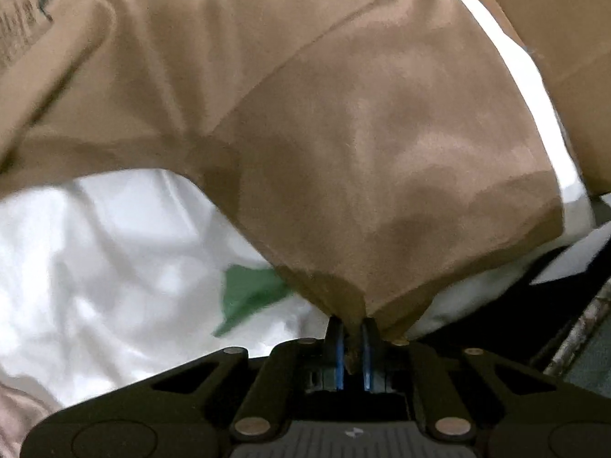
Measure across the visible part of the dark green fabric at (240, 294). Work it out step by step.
Physical size ≈ 2.5 cm
Opposite edges: (226, 270), (253, 314)
Size in the image = √((253 − 226)² + (314 − 270)²) = 52 px
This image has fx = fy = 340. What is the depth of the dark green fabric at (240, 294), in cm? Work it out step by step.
Distance from the camera = focal length × physical size / size in the image = 340 × 2.5 / 52 = 16.3 cm
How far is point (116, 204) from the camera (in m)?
0.146
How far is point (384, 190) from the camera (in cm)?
18.2
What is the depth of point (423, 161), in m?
0.190
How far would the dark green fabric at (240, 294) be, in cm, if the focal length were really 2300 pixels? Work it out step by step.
Distance from the camera = focal length × physical size / size in the image = 2300 × 2.5 / 52 = 110.6 cm
